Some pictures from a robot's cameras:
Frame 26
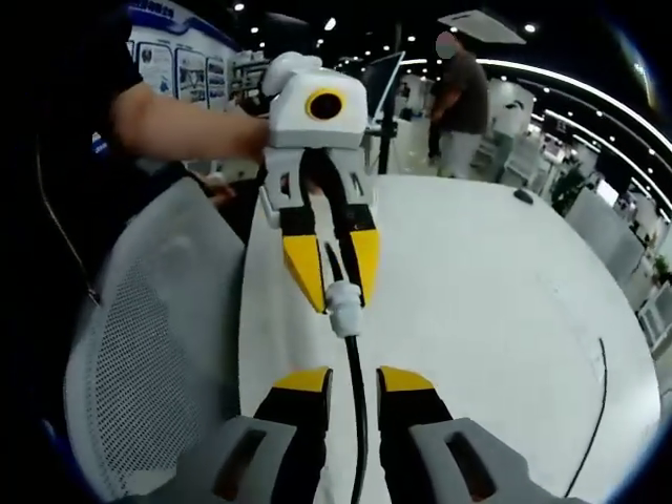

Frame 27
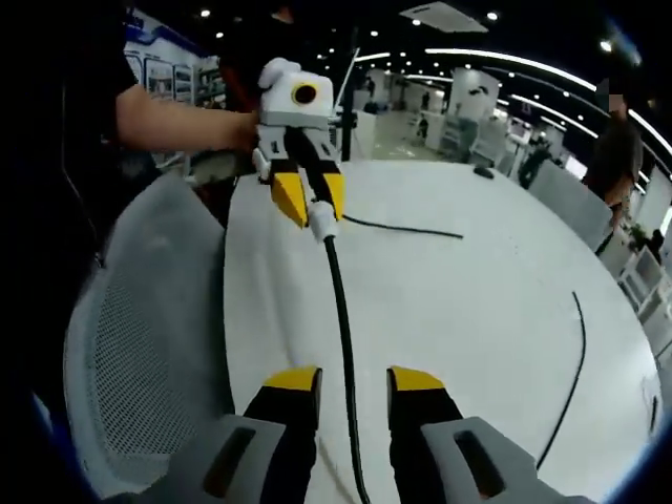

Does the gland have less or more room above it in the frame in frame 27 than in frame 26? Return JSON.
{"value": "less"}
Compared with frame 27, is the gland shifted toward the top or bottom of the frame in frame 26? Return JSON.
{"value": "bottom"}
